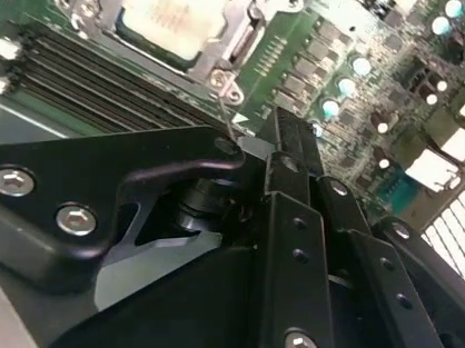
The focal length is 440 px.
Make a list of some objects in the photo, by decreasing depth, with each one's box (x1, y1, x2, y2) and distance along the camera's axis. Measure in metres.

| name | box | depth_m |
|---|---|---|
| cylindrical capacitor | [373, 146, 392, 170] | 0.243 |
| cylindrical capacitor | [370, 111, 390, 135] | 0.234 |
| cylindrical capacitor | [321, 99, 340, 119] | 0.231 |
| cylindrical capacitor | [417, 83, 438, 106] | 0.228 |
| black memory slot | [14, 24, 222, 130] | 0.227 |
| cylindrical capacitor | [337, 78, 357, 98] | 0.226 |
| cylindrical capacitor | [427, 72, 448, 92] | 0.224 |
| cylindrical capacitor | [352, 57, 373, 77] | 0.221 |
| cylindrical capacitor | [432, 17, 452, 36] | 0.211 |

